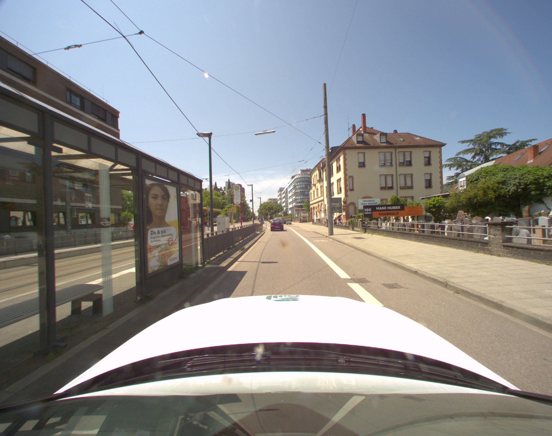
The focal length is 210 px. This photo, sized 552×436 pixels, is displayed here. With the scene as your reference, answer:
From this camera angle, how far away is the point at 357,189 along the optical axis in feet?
98.6

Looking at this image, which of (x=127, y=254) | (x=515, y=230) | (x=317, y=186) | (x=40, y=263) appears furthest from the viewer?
(x=317, y=186)

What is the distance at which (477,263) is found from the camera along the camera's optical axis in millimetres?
5596

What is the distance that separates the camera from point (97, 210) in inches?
1000

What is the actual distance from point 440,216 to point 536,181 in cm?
586

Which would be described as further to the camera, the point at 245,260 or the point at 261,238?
the point at 261,238

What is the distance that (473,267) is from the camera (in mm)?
5274

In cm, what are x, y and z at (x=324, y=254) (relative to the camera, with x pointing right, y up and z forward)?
(187, -155, 871)

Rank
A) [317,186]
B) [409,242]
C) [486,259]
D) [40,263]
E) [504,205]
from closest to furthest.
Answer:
[40,263] < [486,259] < [409,242] < [504,205] < [317,186]

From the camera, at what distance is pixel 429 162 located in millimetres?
30907

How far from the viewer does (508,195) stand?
15268mm

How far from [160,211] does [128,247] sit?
13.5 meters

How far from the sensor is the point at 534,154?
29560mm

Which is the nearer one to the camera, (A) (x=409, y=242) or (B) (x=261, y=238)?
(A) (x=409, y=242)

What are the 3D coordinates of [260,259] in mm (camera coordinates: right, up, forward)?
(-722, -1589, 7728)

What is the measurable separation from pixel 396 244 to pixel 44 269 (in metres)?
11.2

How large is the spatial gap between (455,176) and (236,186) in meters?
77.9

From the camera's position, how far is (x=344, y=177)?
30012 millimetres

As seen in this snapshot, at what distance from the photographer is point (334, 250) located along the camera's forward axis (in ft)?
31.9

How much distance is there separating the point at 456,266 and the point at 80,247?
19215mm

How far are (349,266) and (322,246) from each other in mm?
4523

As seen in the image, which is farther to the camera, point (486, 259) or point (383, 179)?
point (383, 179)

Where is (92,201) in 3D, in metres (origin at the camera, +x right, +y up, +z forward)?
(-22.54, 1.75, 24.84)
